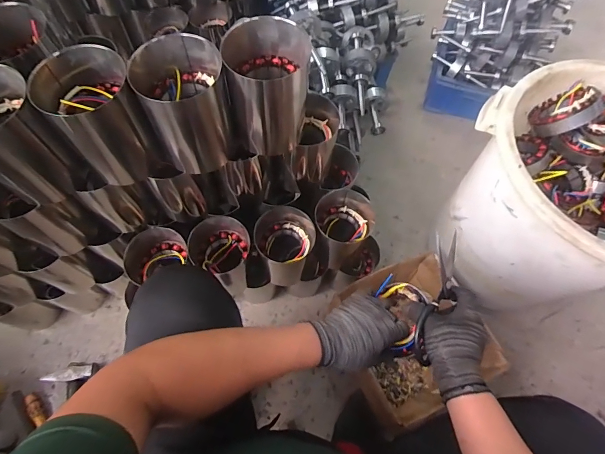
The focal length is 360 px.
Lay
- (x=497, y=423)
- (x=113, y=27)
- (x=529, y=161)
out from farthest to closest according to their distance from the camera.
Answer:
(x=113, y=27), (x=529, y=161), (x=497, y=423)

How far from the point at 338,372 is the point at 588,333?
0.655m

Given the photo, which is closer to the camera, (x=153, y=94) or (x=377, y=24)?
(x=153, y=94)

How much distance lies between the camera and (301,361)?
1.572 ft

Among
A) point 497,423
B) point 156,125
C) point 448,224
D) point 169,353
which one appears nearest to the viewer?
point 169,353

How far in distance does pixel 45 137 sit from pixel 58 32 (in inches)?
10.43

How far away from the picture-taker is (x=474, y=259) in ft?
2.729

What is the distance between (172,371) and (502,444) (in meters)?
0.378

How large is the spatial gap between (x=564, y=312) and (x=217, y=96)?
100.6cm

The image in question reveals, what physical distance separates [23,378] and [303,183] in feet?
2.687

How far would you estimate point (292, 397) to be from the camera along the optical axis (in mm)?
870

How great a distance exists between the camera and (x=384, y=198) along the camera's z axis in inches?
43.63

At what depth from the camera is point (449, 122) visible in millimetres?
1212

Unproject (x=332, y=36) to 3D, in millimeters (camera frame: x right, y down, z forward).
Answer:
(72, -474, 910)

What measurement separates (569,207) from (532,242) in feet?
0.517

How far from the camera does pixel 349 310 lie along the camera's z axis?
1.794 feet

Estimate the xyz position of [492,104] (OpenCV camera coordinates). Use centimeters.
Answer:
(34.8, -22.6, 69.0)

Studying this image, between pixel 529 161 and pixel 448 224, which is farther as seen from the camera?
pixel 448 224

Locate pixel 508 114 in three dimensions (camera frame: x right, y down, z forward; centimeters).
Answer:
(36.2, -19.9, 66.1)

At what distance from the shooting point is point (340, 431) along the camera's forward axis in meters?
0.833

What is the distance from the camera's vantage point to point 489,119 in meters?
0.684

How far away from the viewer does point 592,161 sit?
760 mm

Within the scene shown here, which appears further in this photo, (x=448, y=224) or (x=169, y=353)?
(x=448, y=224)
